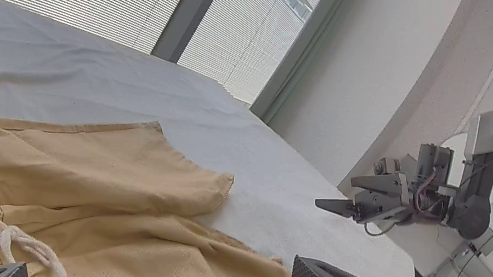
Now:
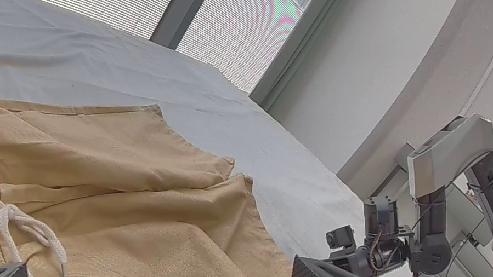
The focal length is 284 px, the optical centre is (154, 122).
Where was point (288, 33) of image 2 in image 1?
[290, 44]
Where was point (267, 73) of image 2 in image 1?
[268, 84]
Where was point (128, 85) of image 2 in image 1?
[129, 100]
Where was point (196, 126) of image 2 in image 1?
[197, 141]
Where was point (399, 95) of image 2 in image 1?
[400, 106]
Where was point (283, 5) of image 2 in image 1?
[285, 17]
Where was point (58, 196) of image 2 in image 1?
[59, 217]
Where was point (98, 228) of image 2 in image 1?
[99, 248]
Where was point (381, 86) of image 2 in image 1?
[382, 98]
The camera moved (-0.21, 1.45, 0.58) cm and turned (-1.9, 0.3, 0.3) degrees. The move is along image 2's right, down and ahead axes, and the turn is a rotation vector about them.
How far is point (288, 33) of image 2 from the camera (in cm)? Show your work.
Match in image 1: (290, 44)
Lens distortion: too large to triangulate
Depth ~ 200.3 cm
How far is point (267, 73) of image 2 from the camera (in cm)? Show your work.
Match in image 1: (268, 84)
Lens distortion: too large to triangulate
Depth ~ 205.0 cm
